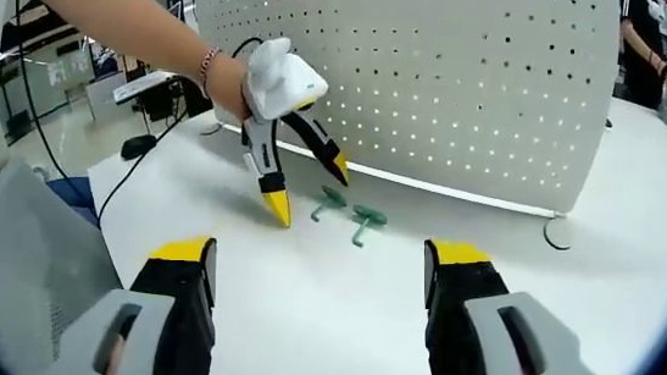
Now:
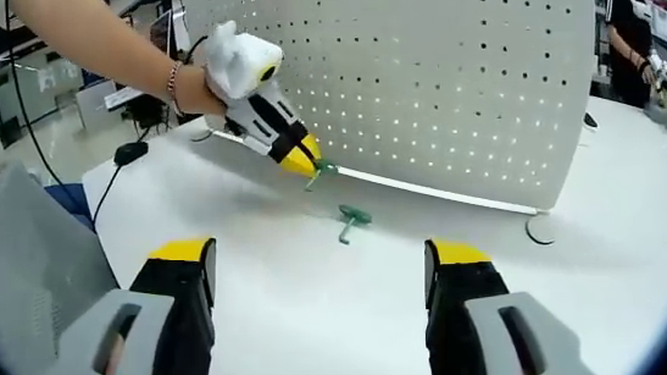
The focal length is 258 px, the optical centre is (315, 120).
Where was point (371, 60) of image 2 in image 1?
[389, 52]
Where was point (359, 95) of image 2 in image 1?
[375, 89]
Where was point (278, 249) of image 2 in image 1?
[288, 250]
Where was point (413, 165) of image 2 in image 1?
[431, 163]
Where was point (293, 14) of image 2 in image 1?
[306, 3]
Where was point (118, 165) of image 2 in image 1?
[126, 159]
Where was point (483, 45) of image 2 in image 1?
[507, 39]
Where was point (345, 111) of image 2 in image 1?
[361, 106]
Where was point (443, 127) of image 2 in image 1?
[463, 124]
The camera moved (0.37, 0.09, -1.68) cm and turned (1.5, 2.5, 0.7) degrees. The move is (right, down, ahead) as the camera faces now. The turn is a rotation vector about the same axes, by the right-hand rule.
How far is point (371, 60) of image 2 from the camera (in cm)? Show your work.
In image 1: (389, 52)
Lens distortion: small
With the camera's turn undone = (389, 52) rotated by (-1.5, -2.5, -0.7) degrees = (376, 59)
Parallax in x = 376 - 371 = 5 px, too small to triangulate
Depth ≈ 31.1 cm
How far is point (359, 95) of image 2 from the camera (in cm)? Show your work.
In image 1: (375, 89)
Lens distortion: small
With the camera's turn undone = (375, 89) rotated by (-1.5, -2.5, -0.7) degrees = (363, 95)
Parallax in x = 363 - 359 = 4 px, too small to triangulate
Depth ≈ 34.1 cm
